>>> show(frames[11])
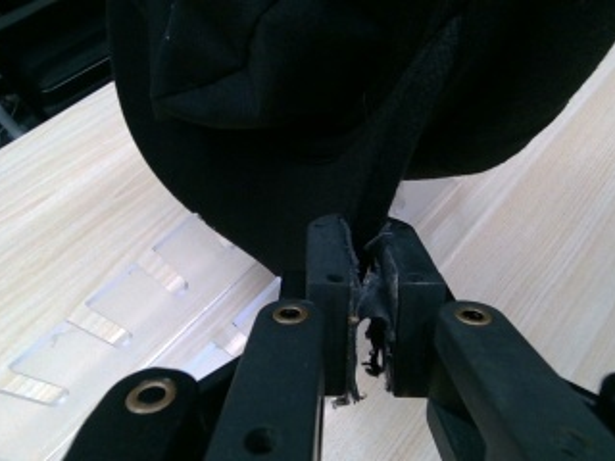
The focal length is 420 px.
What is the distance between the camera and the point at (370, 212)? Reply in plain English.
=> From the lens, the point at (370, 212) is about 97 millimetres away.
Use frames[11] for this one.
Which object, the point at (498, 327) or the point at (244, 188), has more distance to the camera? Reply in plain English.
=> Given the point at (498, 327) and the point at (244, 188), the farther one from the lens is the point at (244, 188).
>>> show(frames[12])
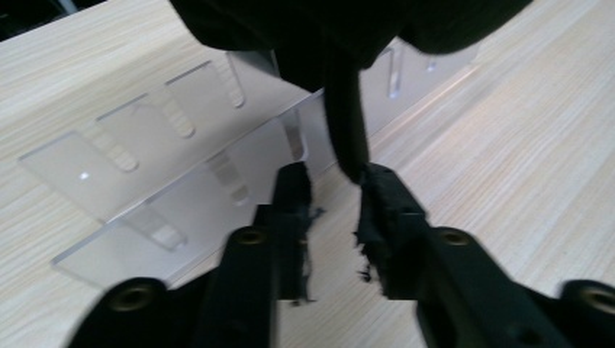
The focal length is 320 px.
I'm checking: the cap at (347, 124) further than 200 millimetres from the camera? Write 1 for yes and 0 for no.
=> 0
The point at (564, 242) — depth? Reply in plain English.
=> The distance between the lens and the point at (564, 242) is 174 millimetres.
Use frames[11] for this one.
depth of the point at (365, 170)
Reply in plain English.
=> The point at (365, 170) sits 93 millimetres from the camera.
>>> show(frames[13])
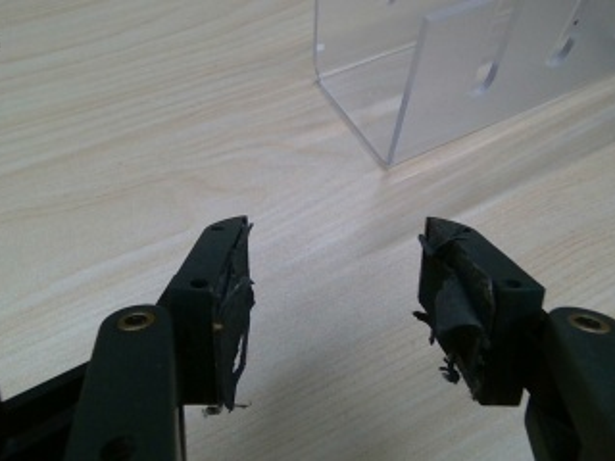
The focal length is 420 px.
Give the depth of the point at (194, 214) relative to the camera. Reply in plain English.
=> The distance between the lens and the point at (194, 214) is 172 millimetres.
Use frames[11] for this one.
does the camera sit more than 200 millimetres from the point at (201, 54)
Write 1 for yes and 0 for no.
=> 0
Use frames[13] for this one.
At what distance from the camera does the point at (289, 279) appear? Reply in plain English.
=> Along the camera's viewing axis, the point at (289, 279) is 157 millimetres out.
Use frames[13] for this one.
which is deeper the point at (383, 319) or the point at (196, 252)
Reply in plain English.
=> As for the point at (383, 319) and the point at (196, 252), the farther away is the point at (383, 319).
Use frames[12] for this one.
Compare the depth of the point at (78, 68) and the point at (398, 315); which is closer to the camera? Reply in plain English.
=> Between the point at (398, 315) and the point at (78, 68), the nearer to the camera turns out to be the point at (398, 315).
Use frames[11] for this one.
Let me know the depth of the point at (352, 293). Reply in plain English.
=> From where the picture was taken, the point at (352, 293) is about 81 millimetres away.
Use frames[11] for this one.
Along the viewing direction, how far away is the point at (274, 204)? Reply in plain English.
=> The distance from the camera to the point at (274, 204) comes out to 180 millimetres.
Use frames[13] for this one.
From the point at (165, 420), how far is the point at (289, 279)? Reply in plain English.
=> The straight-line distance between the point at (165, 420) and the point at (289, 279) is 108 millimetres.
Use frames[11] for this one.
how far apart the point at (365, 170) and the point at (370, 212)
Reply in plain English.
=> The point at (365, 170) and the point at (370, 212) sit about 10 millimetres from each other.
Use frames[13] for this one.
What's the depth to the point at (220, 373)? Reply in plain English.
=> The scene depth at the point at (220, 373) is 75 millimetres.
